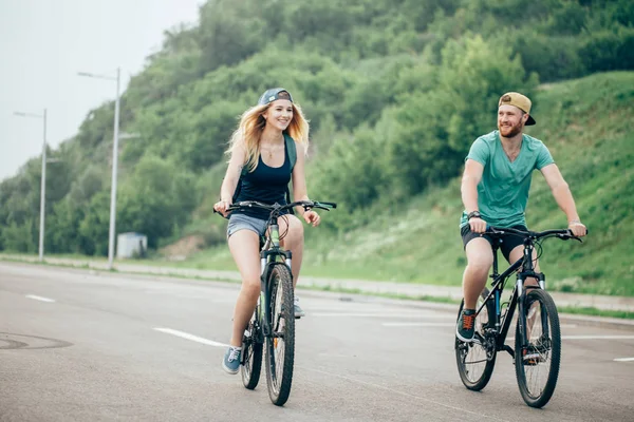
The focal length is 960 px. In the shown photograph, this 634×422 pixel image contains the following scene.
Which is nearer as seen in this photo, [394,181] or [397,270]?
[397,270]

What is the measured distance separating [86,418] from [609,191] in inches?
1054

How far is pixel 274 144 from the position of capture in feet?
23.1

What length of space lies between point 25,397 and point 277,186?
2.26 metres

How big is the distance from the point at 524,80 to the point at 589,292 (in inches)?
1019

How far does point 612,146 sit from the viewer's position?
36188 mm

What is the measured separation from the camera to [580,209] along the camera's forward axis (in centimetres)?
2972

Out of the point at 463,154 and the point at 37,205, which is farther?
the point at 37,205

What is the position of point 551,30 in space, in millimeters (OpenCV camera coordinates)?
(13270, -10274, 54250)

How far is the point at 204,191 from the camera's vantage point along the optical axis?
230 feet

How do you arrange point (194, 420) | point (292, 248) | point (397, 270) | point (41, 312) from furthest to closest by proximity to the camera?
point (397, 270) > point (41, 312) > point (292, 248) > point (194, 420)

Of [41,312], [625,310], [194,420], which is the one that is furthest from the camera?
[625,310]

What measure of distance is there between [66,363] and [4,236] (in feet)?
219

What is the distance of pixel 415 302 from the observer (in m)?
19.0

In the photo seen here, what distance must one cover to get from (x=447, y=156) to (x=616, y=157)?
10334 mm

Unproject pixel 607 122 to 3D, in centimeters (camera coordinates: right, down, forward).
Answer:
(1175, -357, 3875)

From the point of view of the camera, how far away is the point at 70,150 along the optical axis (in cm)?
7231

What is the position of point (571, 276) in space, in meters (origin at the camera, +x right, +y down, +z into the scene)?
(6.64, 1.72, 24.98)

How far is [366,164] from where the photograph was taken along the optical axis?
1884 inches

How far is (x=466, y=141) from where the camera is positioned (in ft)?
137

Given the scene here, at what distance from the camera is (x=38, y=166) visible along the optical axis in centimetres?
7438

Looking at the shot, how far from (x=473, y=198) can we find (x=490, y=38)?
144 ft
